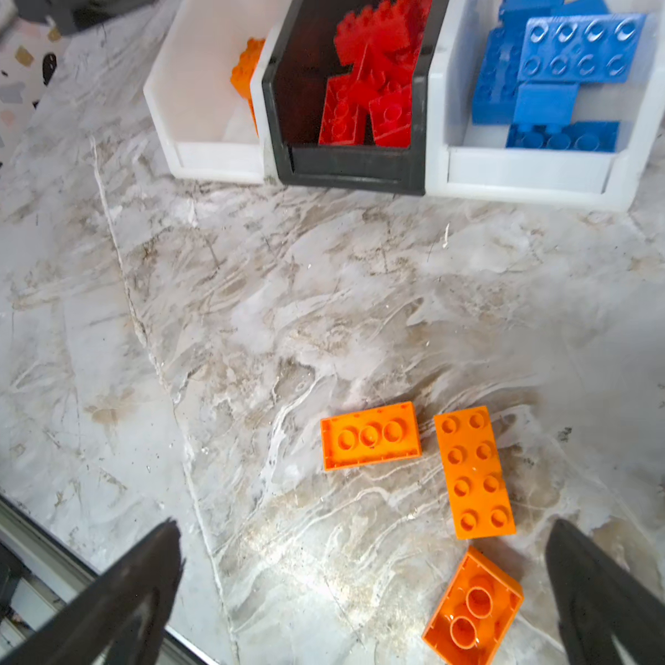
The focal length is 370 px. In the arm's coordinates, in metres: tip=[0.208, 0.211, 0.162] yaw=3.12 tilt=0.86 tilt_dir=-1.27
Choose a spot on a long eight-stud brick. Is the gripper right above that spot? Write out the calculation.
Long eight-stud brick: pixel (474, 472)
Where the gripper would land: (444, 496)
Gap right in the image ≈ 0.020 m
Gap up in the image ≈ 0.013 m
Image right, in the arm's axes = (cos(yaw), sin(yaw)) = (cos(3.12), sin(3.12)) = (-1.000, 0.022)
Image up, in the arm's axes = (-sin(yaw), cos(yaw)) = (-0.022, -1.000)
Move = gap right × image right + gap up × image up = 0.020 × (-1.000, 0.022) + 0.013 × (-0.022, -1.000) = (-0.020, -0.013) m
Target = tip + move = (0.208, 0.211) + (-0.020, -0.013) = (0.188, 0.198) m
Distance to move = √((-0.020)² + (-0.013)²) = 0.024 m
Lined up (within 0.02 m)? 0.024 ≥ 0.02, so no
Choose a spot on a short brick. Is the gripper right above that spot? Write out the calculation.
Short brick: pixel (371, 436)
Where the gripper would land: (444, 496)
Gap right in the image ≈ -0.043 m
Gap up in the image ≈ 0.034 m
Image right, in the arm's axes = (cos(yaw), sin(yaw)) = (cos(3.12), sin(3.12)) = (-1.000, 0.022)
Image up, in the arm's axes = (-sin(yaw), cos(yaw)) = (-0.022, -1.000)
Move = gap right × image right + gap up × image up = -0.043 × (-1.000, 0.022) + 0.034 × (-0.022, -1.000) = (0.042, -0.035) m
Target = tip + move = (0.208, 0.211) + (0.042, -0.035) = (0.250, 0.176) m
Distance to move = √(0.042² + (-0.035)²) = 0.055 m
Lined up (within 0.02 m)? 0.055 ≥ 0.02, so no
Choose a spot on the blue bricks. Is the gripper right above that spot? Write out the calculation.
Blue bricks: pixel (566, 57)
Where the gripper would land: (444, 496)
Gap right in the image ≈ 0.099 m
Gap up in the image ≈ 0.240 m
Image right, in the arm's axes = (cos(yaw), sin(yaw)) = (cos(3.12), sin(3.12)) = (-1.000, 0.022)
Image up, in the arm's axes = (-sin(yaw), cos(yaw)) = (-0.022, -1.000)
Move = gap right × image right + gap up × image up = 0.099 × (-1.000, 0.022) + 0.240 × (-0.022, -1.000) = (-0.104, -0.238) m
Target = tip + move = (0.208, 0.211) + (-0.104, -0.238) = (0.104, -0.027) m
Distance to move = √((-0.104)² + (-0.238)²) = 0.260 m
Lined up (within 0.02 m)? 0.260 ≥ 0.02, so no
